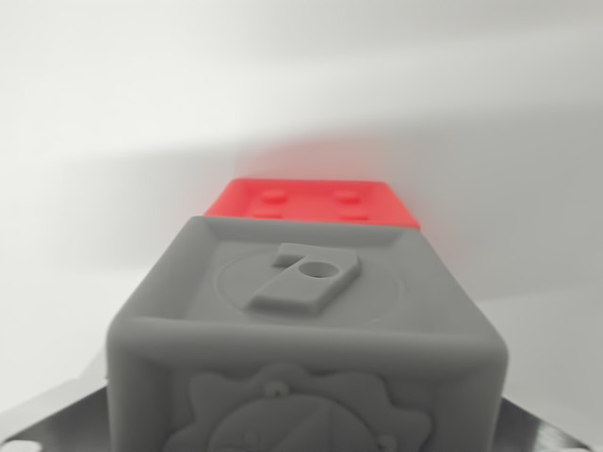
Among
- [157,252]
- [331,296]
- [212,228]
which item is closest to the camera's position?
[331,296]

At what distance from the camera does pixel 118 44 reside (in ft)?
0.50

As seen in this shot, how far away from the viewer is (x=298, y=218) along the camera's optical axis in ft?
0.42

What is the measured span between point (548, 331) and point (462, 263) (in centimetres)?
4.4

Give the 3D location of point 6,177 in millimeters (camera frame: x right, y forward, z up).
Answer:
(-104, 165, 17)

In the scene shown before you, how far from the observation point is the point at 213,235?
0.10 meters

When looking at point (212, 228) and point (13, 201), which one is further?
point (13, 201)

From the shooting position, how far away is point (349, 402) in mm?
71

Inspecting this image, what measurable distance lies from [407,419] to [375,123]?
10.8cm

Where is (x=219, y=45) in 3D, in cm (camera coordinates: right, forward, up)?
(-2.9, 15.3, 5.8)

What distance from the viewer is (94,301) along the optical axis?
0.584ft

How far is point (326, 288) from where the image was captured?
8.1 centimetres

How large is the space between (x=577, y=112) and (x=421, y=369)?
5.04 inches

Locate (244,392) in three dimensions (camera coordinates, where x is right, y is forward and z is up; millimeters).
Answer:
(-10, 71, -24)

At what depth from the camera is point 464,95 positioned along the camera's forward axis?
15.7 centimetres

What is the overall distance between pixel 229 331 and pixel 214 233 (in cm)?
3.7

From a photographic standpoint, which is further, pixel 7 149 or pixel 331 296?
pixel 7 149

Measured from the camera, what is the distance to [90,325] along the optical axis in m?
0.18

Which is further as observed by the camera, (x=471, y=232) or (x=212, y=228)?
(x=471, y=232)

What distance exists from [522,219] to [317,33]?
9.5 centimetres

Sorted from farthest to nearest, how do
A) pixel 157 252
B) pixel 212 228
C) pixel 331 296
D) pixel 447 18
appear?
pixel 157 252
pixel 447 18
pixel 212 228
pixel 331 296

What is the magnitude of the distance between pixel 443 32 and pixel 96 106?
11.5 centimetres

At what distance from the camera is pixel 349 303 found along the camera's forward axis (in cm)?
8.1
